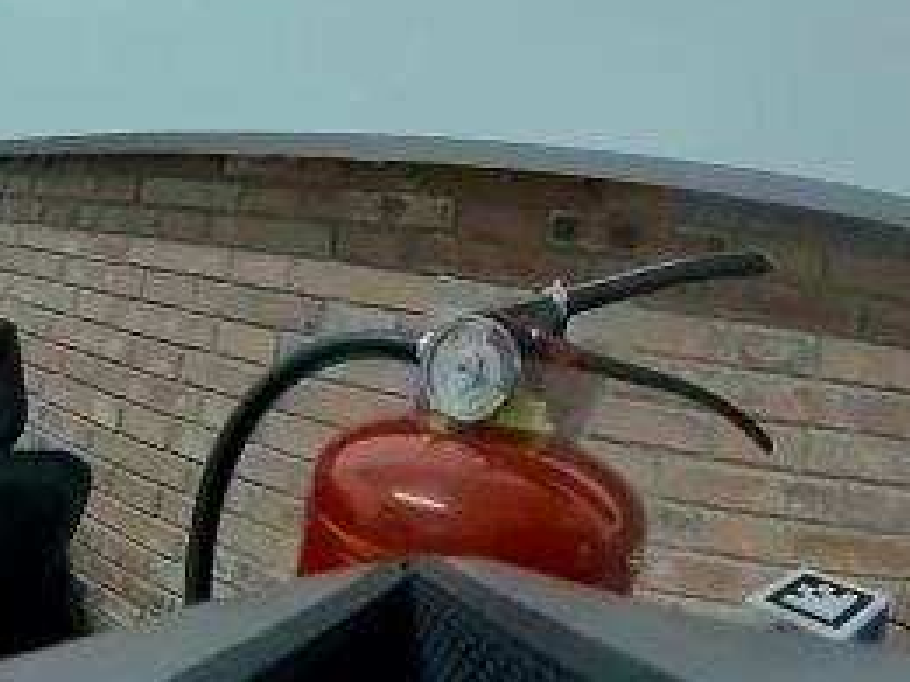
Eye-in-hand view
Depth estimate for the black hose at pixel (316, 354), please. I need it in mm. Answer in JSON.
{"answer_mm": 237}
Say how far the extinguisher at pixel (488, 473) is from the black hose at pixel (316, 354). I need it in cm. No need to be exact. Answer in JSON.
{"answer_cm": 10}
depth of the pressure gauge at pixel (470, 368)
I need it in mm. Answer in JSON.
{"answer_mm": 180}
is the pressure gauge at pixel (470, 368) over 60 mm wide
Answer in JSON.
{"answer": false}
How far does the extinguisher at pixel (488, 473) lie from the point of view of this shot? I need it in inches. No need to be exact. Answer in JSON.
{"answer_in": 6}
